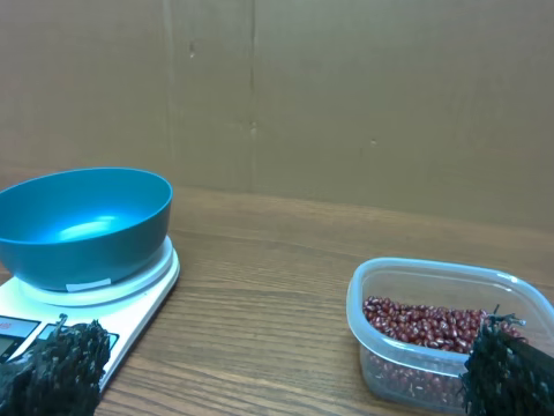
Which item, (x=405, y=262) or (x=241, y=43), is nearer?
(x=405, y=262)

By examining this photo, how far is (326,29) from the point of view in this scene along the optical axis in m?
0.536

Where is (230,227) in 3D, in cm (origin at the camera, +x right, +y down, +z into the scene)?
(-6.6, 2.7, 54.4)

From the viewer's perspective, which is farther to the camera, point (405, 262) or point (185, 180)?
point (185, 180)

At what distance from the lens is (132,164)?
68.9 cm

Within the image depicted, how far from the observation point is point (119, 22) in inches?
23.52

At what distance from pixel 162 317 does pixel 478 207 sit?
1.619 ft

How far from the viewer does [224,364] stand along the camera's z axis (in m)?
0.321

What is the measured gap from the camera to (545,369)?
0.068m

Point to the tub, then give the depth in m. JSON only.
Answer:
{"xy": [457, 277], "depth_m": 0.330}

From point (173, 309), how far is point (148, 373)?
0.080 metres

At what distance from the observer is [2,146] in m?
0.735

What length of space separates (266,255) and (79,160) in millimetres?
450

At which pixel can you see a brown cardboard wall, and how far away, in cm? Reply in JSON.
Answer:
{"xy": [389, 94], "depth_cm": 54.9}

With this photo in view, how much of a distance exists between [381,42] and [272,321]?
411 millimetres

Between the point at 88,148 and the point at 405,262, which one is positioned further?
the point at 88,148

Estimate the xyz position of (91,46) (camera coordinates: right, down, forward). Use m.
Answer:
(-0.303, -0.264, 0.622)

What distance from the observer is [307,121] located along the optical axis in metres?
0.591

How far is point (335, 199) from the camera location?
0.630m
